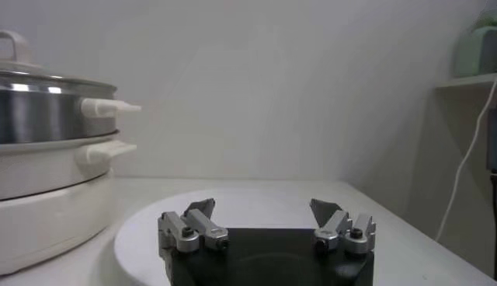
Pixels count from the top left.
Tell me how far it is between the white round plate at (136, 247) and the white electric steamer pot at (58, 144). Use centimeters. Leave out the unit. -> 15
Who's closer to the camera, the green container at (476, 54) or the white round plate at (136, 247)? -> white round plate
